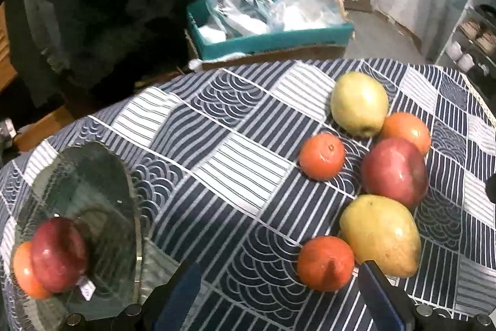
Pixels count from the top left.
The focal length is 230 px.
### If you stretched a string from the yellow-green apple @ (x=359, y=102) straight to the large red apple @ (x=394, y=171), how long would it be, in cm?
8.9

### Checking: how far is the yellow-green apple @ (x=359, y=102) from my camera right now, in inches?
8.8

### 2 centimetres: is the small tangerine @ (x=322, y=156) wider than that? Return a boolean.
True

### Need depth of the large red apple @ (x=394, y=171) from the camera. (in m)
0.184

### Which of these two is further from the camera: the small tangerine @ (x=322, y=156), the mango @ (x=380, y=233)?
small tangerine

